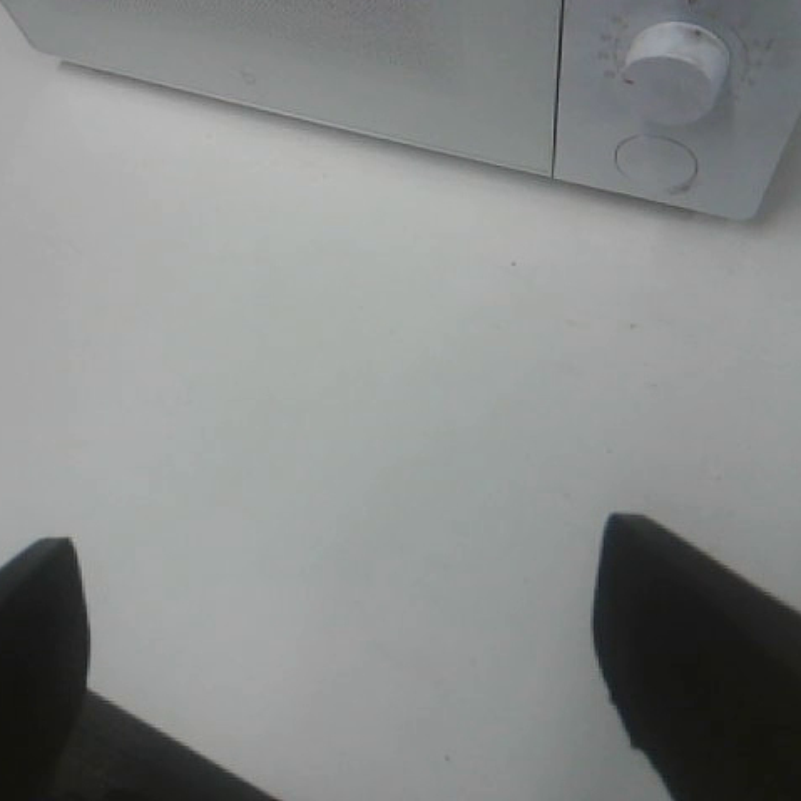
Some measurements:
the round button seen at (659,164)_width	3.4 cm
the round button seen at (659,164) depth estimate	36.6 cm
